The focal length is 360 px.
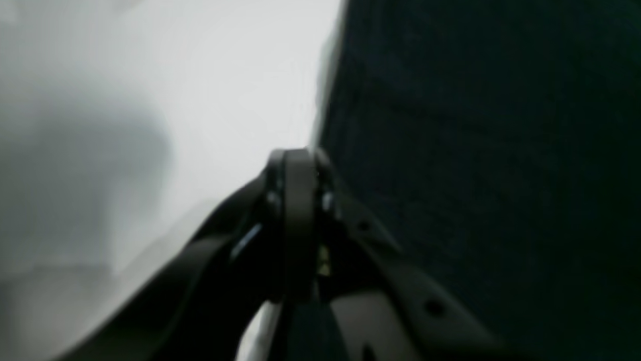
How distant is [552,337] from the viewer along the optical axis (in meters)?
0.196

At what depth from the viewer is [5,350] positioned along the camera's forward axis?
0.527ft

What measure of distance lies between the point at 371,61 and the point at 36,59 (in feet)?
0.576

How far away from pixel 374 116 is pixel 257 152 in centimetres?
6.4

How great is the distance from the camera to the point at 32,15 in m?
0.177

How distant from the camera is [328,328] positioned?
17.6cm

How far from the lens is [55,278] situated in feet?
0.544

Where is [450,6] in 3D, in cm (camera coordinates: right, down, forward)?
(7.1, -9.5, 20.0)

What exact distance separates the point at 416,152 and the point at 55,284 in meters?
0.191

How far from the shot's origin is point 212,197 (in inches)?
6.91

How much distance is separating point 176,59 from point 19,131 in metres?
0.088

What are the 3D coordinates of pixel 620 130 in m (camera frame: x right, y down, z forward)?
(0.164, -0.027, 0.208)

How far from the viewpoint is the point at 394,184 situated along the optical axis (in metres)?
0.189

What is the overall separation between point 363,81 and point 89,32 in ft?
0.479

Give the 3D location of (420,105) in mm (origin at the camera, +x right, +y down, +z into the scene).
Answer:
(52, -40, 194)

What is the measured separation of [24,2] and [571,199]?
31.0 cm

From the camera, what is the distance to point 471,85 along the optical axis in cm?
19.9

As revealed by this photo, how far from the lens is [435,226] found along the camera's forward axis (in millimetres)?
190
